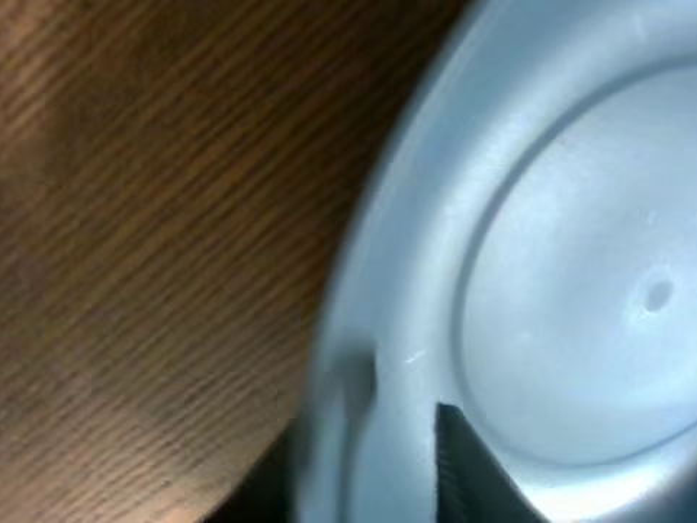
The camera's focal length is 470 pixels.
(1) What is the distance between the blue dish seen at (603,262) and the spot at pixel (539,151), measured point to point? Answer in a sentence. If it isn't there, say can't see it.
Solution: The distance from the blue dish seen at (603,262) to the spot at pixel (539,151) is 3.1 cm.
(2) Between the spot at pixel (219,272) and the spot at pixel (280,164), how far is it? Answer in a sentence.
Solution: The direct distance between the spot at pixel (280,164) and the spot at pixel (219,272) works out to 2.5 cm.
